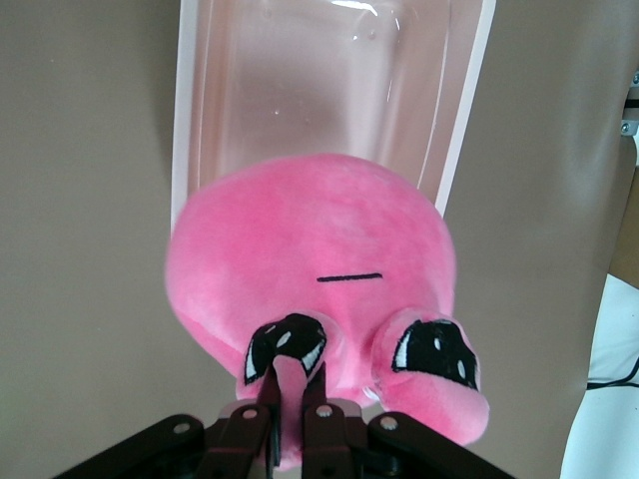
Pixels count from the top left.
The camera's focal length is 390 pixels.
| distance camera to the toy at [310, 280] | 20.2 centimeters |
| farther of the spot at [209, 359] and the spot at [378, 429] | the spot at [209, 359] |
